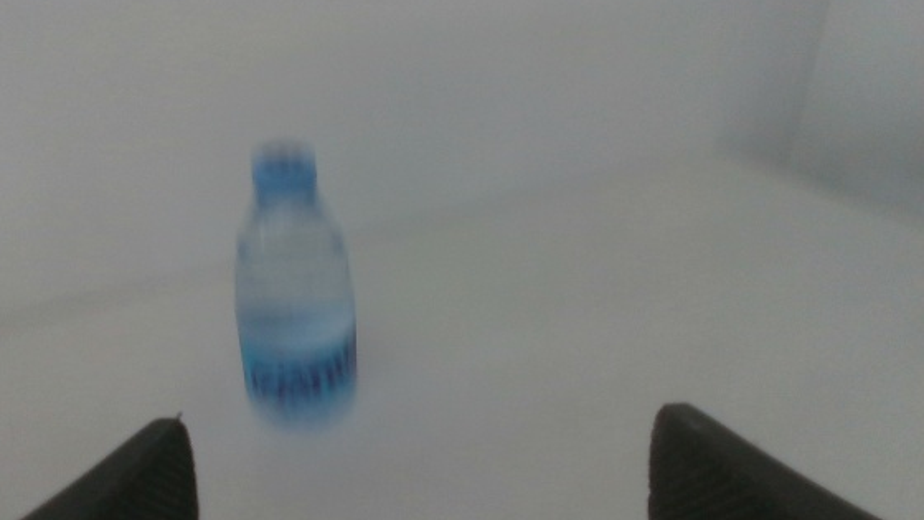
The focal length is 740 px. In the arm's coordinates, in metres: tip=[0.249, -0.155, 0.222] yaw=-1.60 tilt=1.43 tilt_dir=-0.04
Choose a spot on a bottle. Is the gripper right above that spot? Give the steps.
Bottle: at (294, 306)
Going straight down, the gripper lands: below the picture
Error right in the picture ≈ -0.051 m
Error up in the picture ≈ 0.234 m
Picture right, in the arm's axes = (cos(yaw), sin(yaw)) = (cos(-1.60), sin(-1.60)) = (-0.029, -1.000)
Picture up, in the arm's axes = (-sin(yaw), cos(yaw)) = (1.000, -0.029)
Move = error right × picture right + error up × picture up = -0.051 × (-0.029, -1.000) + 0.234 × (1.000, -0.029) = (0.235, 0.044) m
Target = tip + move = (0.249, -0.155) + (0.235, 0.044) = (0.484, -0.111) m
Length of the move = √(0.235² + 0.044²) = 0.239 m
Lined up (within 0.02 m)? 0.239 ≥ 0.02, so no
